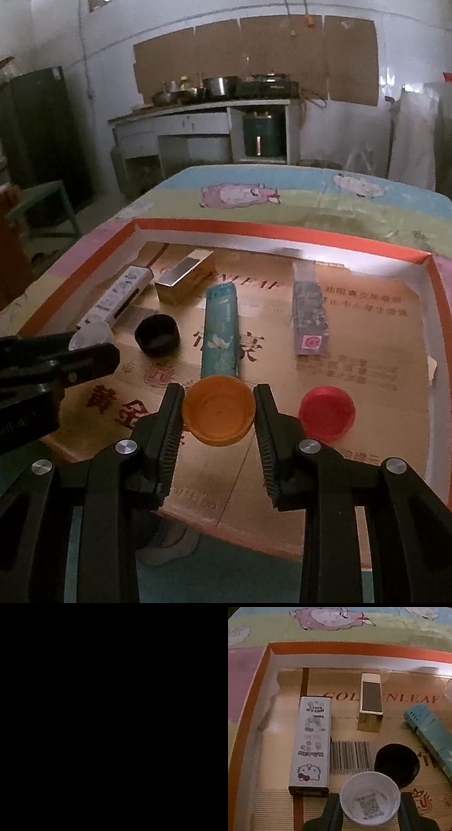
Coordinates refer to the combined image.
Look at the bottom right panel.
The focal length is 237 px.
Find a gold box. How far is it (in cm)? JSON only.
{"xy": [370, 702], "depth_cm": 17.8}
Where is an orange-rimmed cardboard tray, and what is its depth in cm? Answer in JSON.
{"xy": [385, 650], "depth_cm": 22.6}
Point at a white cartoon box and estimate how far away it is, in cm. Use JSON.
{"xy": [312, 746], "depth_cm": 15.1}
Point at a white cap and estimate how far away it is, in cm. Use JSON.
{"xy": [370, 805], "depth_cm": 11.6}
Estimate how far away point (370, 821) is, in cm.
11.0
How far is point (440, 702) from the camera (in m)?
0.225
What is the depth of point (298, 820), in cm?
13.2
